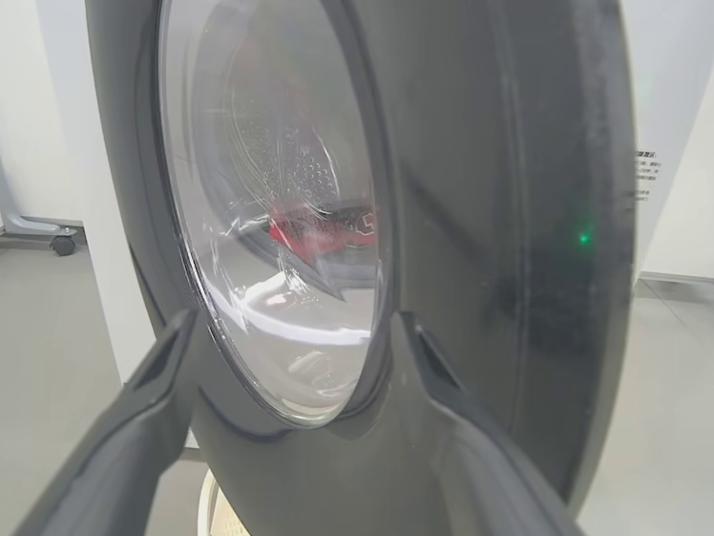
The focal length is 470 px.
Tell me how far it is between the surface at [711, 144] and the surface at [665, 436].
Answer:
~59.9 centimetres
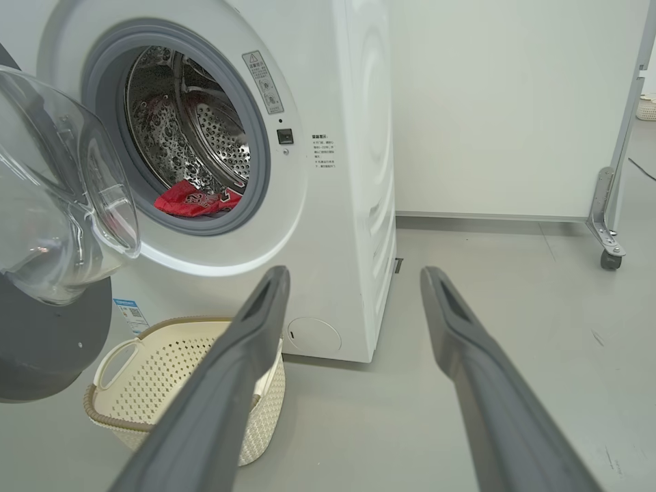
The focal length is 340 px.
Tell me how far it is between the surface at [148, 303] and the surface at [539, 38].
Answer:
~107.5 centimetres
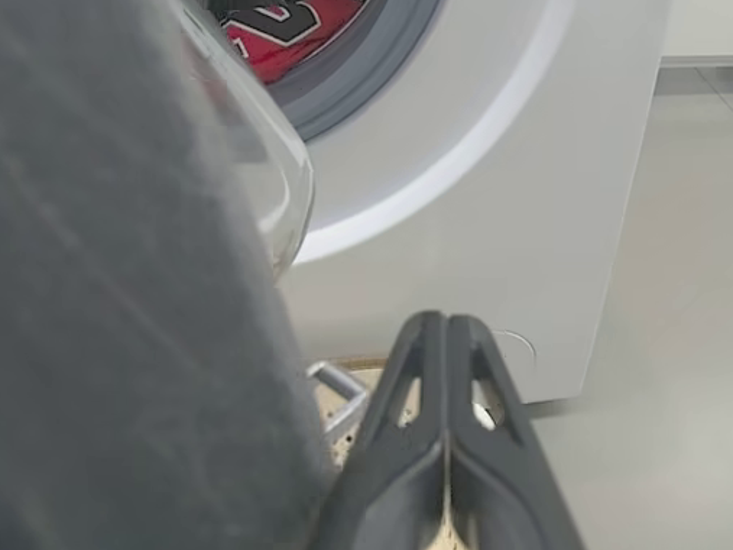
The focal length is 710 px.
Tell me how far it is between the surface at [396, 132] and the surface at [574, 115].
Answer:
~11.6 centimetres
